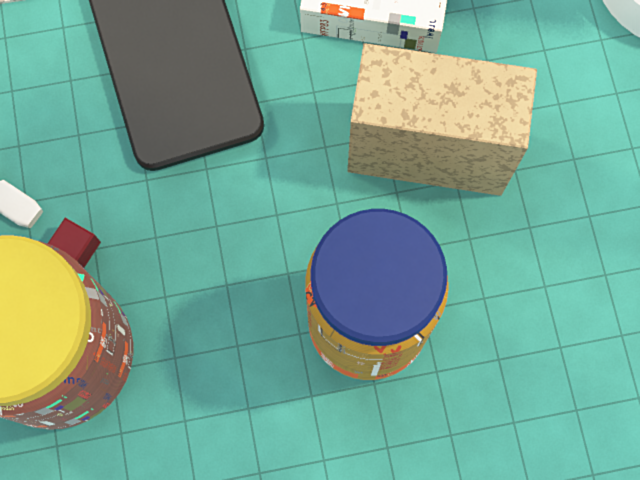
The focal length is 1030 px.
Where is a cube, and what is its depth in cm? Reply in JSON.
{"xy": [75, 241], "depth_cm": 53.3}
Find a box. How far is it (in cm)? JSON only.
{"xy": [440, 119], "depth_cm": 48.8}
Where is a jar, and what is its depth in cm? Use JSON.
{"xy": [374, 292], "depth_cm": 42.8}
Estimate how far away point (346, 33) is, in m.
0.574
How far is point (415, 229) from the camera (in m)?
0.435
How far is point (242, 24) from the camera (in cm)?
58.4
